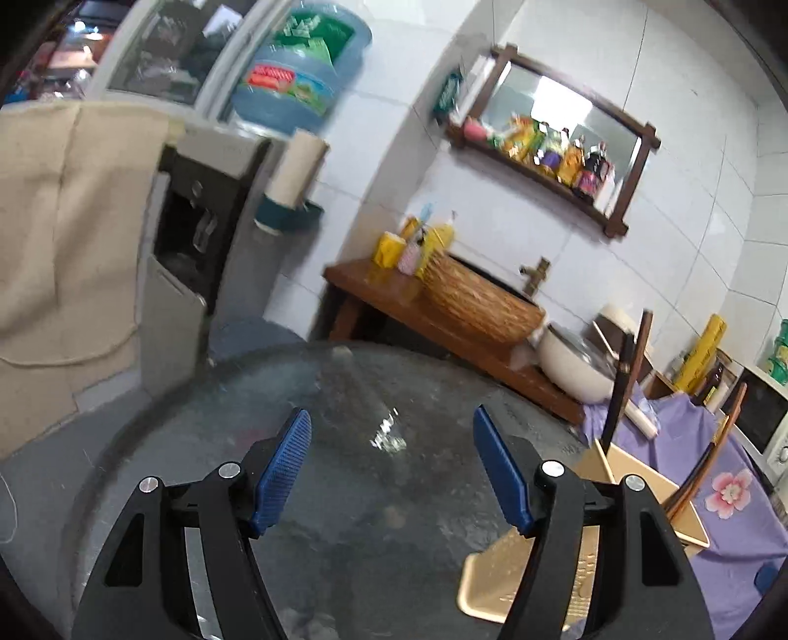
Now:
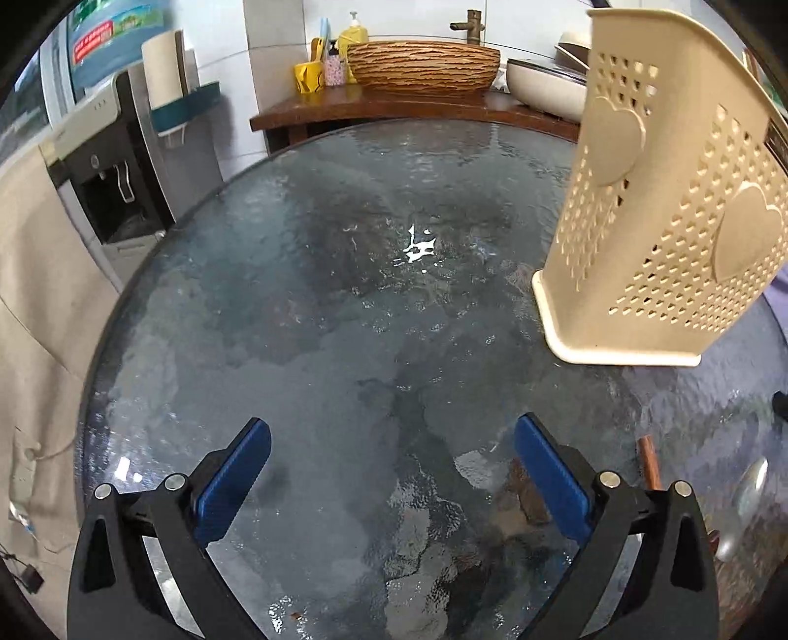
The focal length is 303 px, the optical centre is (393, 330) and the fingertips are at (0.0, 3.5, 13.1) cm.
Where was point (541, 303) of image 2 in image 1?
[465, 575]
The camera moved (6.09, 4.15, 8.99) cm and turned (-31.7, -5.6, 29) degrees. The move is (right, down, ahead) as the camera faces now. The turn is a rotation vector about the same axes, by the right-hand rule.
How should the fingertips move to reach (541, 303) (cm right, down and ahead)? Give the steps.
In image 1: (465, 575)
Lens distortion: too large to triangulate
Estimated depth ≈ 14.8 cm
Right of the camera ≈ 7.9 cm
Down from the camera ≈ -1.5 cm
From the fingertips = (right, down, depth) - fingertips = (7.9, -1.5, 14.8) - (0.0, 3.5, 13.1) = (7.9, -5.0, 1.7) cm
Is that point where the fingertips would close? no
